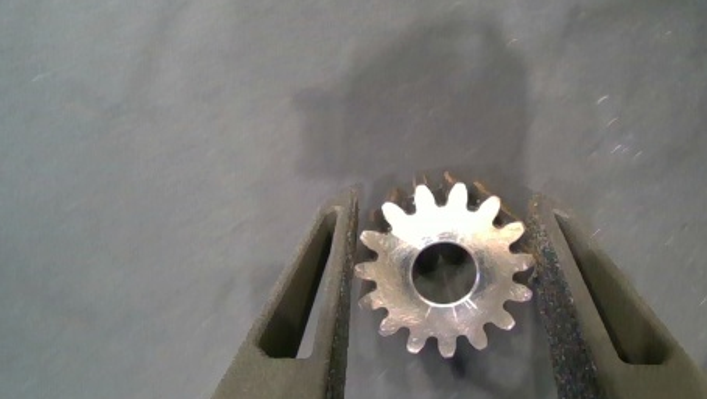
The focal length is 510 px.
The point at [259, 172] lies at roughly 145 mm from the camera.
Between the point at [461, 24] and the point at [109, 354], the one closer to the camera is the point at [461, 24].
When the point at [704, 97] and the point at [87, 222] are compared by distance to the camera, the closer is the point at [704, 97].
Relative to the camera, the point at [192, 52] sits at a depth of 141 mm.
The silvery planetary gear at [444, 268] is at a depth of 140 mm.
